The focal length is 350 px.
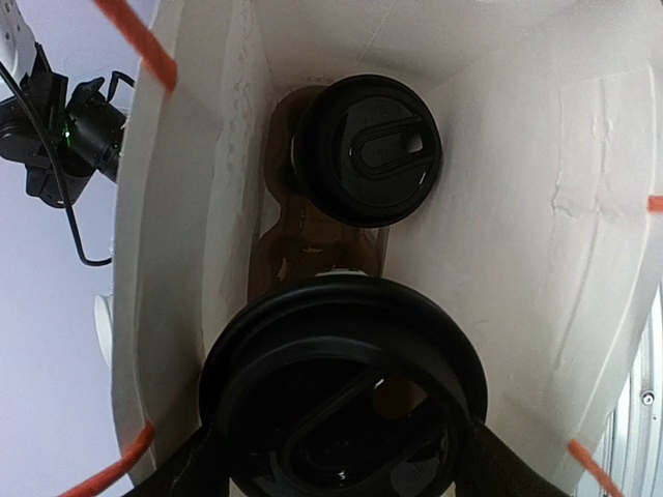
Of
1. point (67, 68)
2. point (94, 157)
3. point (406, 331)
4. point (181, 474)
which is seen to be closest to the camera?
point (181, 474)

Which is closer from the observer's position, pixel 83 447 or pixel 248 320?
pixel 248 320

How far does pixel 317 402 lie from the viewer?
0.253 ft

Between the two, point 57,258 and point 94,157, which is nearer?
point 94,157

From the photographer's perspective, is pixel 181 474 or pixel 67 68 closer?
pixel 181 474

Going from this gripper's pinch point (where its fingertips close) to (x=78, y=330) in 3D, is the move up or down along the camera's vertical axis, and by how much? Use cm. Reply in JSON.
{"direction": "down", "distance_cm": 9.8}

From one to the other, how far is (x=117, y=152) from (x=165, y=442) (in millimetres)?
269

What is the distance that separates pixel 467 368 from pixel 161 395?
0.270 feet

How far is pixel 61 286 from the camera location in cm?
54.8

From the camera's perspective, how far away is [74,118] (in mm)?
221

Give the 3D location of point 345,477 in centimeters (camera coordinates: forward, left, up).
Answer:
(7.6, -0.2, -5.6)

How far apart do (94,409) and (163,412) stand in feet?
2.301

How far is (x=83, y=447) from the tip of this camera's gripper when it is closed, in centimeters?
73.9

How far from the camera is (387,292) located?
87 mm

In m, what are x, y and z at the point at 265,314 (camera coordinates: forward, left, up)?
(0.086, 0.018, -0.015)

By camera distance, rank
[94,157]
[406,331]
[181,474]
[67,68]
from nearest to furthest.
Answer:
1. [181,474]
2. [406,331]
3. [94,157]
4. [67,68]

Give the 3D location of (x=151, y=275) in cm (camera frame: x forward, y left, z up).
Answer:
(7.4, 4.4, -0.5)

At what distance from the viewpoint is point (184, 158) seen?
0.272 feet

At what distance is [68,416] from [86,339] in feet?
0.549

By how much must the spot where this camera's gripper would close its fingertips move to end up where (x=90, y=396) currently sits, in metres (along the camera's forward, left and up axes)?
(0.453, 0.501, -0.231)

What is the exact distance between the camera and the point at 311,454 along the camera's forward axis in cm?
7.7

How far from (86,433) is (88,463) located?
2.63 inches

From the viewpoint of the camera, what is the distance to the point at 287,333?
78 mm

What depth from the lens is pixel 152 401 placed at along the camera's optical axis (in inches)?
2.93

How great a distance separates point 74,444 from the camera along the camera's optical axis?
0.490 metres

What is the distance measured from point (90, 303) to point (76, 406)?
0.215m

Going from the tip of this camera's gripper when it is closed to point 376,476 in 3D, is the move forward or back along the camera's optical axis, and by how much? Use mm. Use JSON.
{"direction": "back", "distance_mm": 18}
